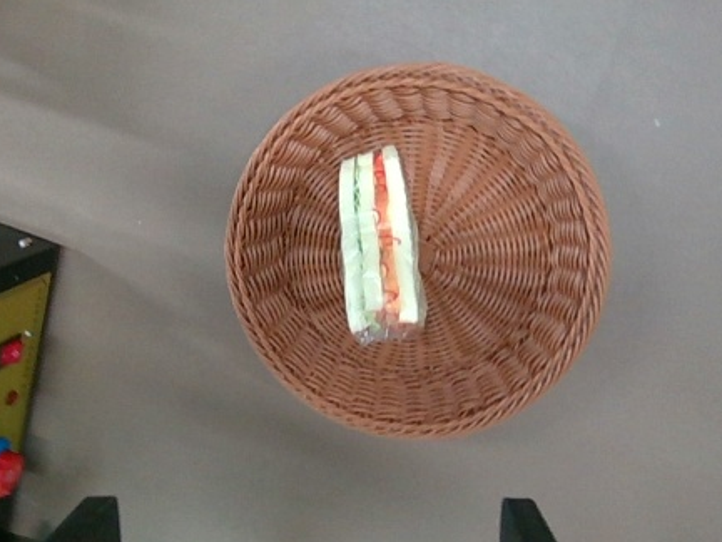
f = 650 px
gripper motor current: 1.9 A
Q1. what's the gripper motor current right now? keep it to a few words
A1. it's 1.9 A

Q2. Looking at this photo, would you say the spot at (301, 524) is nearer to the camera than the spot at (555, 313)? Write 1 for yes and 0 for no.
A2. 0

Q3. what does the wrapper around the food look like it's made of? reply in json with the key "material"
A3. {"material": "clear plastic"}

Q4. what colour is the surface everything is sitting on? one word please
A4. grey

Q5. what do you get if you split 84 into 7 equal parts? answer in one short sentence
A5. each part is 12.

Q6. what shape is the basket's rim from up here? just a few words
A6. roughly a circle

